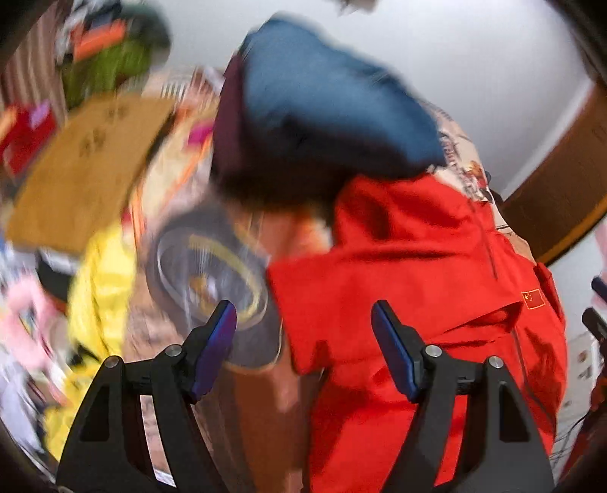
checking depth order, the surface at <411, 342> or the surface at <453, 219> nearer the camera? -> The surface at <411, 342>, I think.
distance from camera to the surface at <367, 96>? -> Depth: 18.7 cm.
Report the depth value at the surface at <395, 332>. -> Maybe 8.8 cm.
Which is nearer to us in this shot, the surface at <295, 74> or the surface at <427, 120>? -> The surface at <295, 74> is closer.
